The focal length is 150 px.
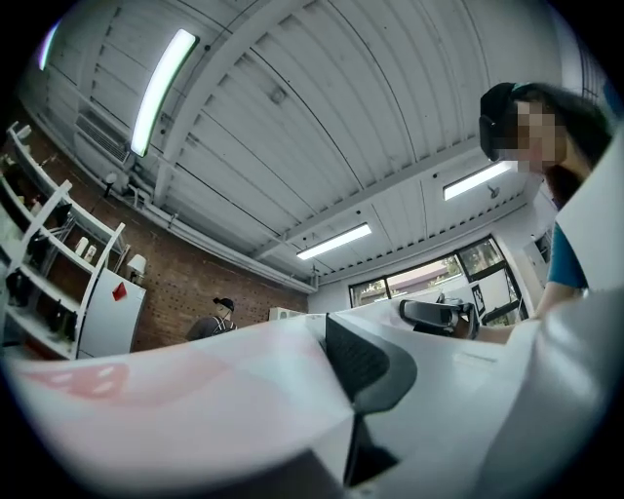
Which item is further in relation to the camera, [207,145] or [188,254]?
[188,254]

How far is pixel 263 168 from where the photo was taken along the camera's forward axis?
1399mm

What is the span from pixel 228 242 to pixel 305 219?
1.447 m

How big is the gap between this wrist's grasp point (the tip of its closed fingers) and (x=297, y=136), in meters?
1.502

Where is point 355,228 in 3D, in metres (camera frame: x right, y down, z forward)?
(0.521, -0.204, 1.718)

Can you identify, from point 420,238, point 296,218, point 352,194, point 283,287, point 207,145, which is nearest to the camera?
point 207,145

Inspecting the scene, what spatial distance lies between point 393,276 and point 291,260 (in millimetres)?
2177

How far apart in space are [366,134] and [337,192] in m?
0.712

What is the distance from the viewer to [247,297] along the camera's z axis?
235.0cm

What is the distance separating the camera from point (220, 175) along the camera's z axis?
141.6cm

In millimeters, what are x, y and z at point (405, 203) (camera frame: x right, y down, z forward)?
(1265, -576, 1761)

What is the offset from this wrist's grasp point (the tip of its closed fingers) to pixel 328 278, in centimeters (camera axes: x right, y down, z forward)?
(37.4, 73.4, 332.8)

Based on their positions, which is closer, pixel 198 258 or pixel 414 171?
pixel 414 171

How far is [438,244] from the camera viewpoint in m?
2.222

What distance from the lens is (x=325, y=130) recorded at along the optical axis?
112.2 cm

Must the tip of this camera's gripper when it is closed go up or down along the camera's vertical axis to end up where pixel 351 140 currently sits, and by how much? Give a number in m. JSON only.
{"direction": "up", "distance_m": 1.048}

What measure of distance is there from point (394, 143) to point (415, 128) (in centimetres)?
27.6

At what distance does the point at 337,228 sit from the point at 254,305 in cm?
194.3

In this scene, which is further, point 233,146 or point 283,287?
point 283,287

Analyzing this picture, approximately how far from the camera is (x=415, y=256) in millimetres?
2522

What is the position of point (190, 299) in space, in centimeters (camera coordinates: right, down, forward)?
(-168.3, 75.5, 162.2)

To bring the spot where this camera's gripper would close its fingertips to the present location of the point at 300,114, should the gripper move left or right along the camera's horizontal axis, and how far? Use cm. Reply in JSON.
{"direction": "left", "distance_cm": 10.5}

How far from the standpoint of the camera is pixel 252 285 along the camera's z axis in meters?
2.525

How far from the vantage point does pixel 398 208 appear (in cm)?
183.3

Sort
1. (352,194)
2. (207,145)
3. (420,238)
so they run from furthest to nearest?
(420,238), (352,194), (207,145)

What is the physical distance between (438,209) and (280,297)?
3.272 meters

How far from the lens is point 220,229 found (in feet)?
6.911
